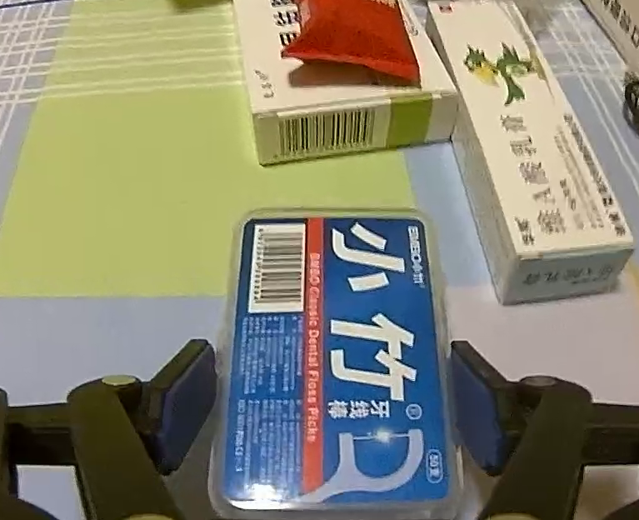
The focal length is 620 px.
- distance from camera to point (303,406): 13 cm
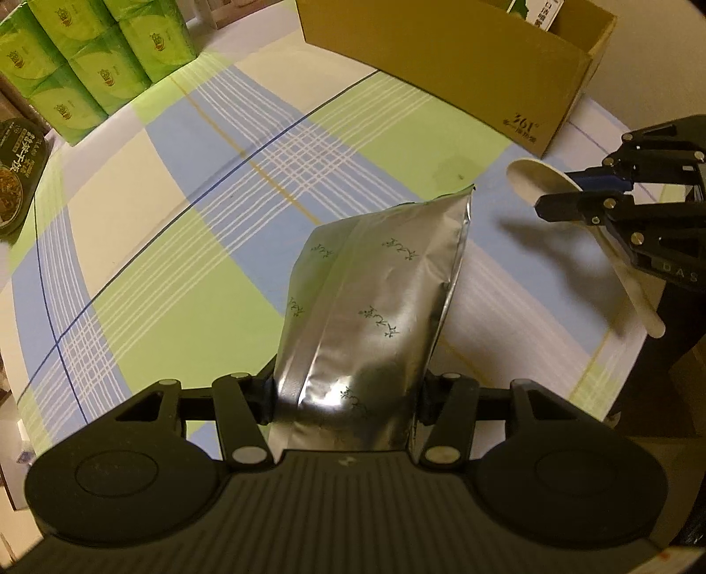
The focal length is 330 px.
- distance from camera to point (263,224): 27 cm
